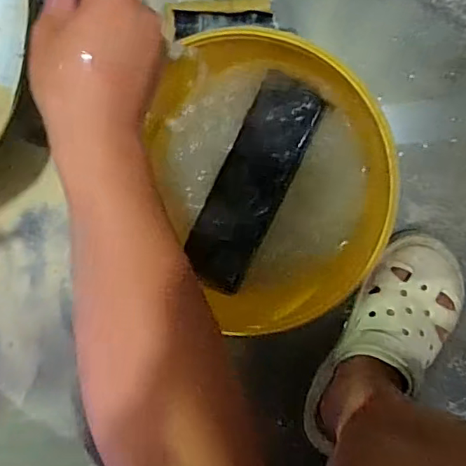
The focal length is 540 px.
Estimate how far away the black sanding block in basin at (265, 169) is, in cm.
54.6
